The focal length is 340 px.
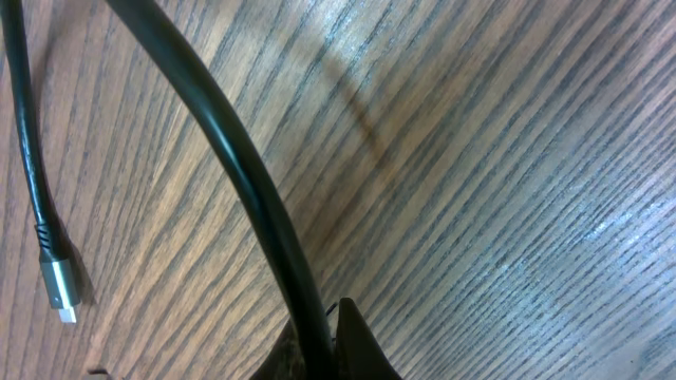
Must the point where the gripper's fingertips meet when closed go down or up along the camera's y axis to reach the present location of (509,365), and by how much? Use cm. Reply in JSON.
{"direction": "down", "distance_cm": 2.8}

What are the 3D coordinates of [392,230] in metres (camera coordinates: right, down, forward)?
(0.019, 0.014, 0.112)

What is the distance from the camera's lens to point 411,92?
98 millimetres

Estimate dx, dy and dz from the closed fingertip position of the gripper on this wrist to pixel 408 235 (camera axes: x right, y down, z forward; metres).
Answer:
(0.024, -0.019, 0.017)

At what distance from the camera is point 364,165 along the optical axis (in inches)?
4.21

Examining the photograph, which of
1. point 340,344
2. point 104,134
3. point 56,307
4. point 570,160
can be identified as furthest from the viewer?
point 56,307

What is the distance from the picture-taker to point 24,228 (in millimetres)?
144

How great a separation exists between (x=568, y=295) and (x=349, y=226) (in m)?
0.07

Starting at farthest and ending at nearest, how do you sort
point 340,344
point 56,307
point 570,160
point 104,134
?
point 56,307
point 104,134
point 570,160
point 340,344

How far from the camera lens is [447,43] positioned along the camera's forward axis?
0.09 m

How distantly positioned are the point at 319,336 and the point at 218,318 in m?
0.09

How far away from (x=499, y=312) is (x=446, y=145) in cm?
6.0

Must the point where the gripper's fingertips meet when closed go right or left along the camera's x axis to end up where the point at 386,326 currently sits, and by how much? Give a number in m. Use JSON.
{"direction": "right", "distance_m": 0.019}

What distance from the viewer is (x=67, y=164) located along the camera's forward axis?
0.425ft

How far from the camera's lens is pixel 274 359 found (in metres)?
0.06

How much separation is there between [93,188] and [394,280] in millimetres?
118

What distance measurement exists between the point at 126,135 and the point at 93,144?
0.01 meters

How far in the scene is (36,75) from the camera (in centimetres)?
12.0

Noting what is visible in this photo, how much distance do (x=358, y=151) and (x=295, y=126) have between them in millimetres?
21

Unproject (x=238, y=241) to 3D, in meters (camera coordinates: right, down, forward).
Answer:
(-0.035, 0.019, 0.125)

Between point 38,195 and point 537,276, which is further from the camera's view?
point 38,195

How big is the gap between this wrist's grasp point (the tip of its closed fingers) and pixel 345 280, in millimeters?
27

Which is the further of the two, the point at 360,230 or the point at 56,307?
the point at 56,307

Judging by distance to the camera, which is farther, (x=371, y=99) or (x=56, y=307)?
(x=56, y=307)

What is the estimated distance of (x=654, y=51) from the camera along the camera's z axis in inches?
3.29

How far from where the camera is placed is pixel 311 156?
0.359 ft

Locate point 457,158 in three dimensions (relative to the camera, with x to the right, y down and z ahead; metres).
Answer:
(0.036, -0.009, 0.101)
